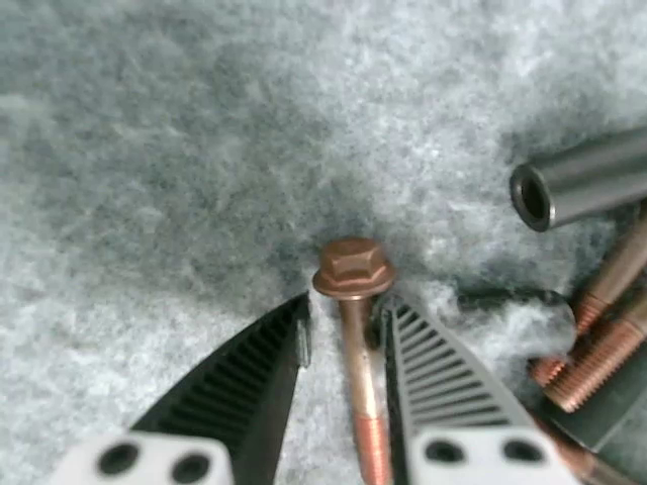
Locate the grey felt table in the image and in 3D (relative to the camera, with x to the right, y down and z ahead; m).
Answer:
(152, 151), at (-0.039, -0.021, 0.105)

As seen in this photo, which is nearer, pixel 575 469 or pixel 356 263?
pixel 356 263

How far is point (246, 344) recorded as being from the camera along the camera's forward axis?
103 mm

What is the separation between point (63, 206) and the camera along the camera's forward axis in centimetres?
10.5

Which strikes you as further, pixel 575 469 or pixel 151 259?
pixel 575 469

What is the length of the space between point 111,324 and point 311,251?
53mm

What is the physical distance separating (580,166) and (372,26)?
0.058 meters

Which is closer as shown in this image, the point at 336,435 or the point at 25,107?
the point at 25,107

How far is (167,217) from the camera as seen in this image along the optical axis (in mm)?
109

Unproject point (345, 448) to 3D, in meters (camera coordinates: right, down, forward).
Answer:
(0.006, 0.058, 0.130)

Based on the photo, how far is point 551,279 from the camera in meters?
0.127

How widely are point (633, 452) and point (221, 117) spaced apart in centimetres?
16.0

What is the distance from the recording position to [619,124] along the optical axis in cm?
12.0

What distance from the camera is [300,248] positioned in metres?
0.115

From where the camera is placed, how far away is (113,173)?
0.105 meters

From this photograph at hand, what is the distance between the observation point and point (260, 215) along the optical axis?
112 millimetres

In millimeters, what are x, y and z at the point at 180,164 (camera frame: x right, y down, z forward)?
(-33, -19, 107)

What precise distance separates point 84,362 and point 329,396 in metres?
0.063
